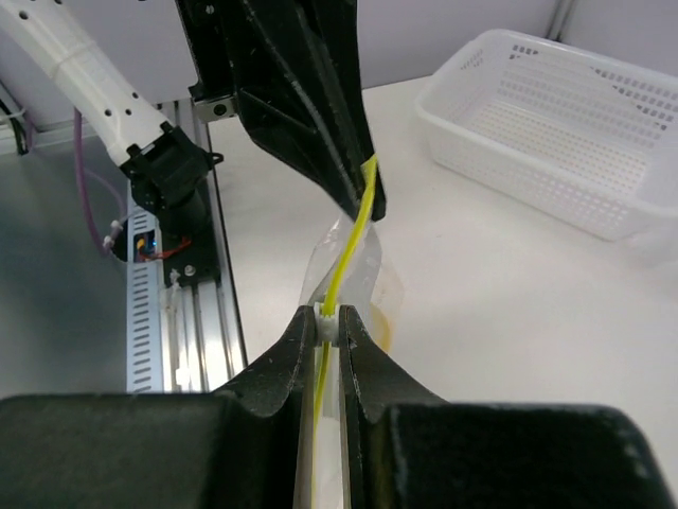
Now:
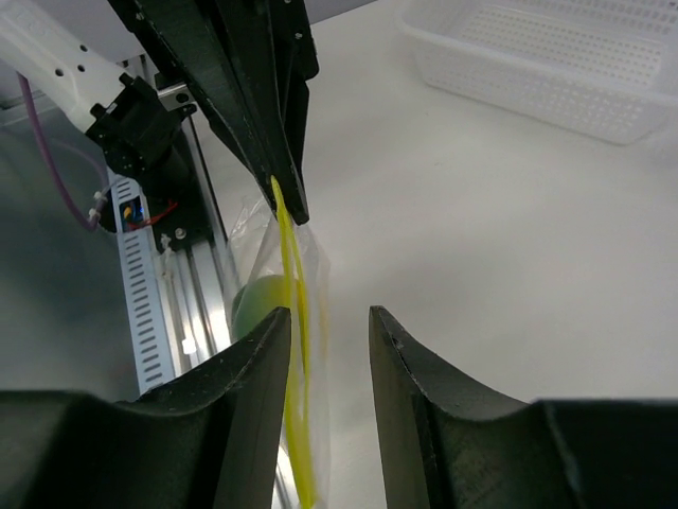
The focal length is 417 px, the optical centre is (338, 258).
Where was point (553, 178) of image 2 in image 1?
[545, 263]
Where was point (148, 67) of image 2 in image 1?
[181, 113]
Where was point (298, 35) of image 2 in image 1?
moved
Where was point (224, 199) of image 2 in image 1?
[234, 244]
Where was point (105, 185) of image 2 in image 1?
[123, 215]
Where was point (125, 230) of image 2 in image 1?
[136, 260]
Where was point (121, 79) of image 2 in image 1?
[162, 125]
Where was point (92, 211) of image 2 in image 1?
[107, 238]
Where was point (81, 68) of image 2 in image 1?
[128, 111]
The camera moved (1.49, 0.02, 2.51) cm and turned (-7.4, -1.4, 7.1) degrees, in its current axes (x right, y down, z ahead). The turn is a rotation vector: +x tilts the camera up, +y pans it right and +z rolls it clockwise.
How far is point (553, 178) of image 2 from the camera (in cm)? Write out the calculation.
In image 1: (545, 263)
Lens distortion: small
With the camera's turn undone = (545, 263) rotated by (7.4, 1.4, -7.1) degrees = (556, 182)
Disparity in y = 182 - 178 = 4 px, too small to triangulate
Depth ≈ 48.1 cm
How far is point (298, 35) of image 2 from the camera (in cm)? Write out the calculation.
In image 1: it moved, so can't triangulate
Depth ≈ 18.6 cm
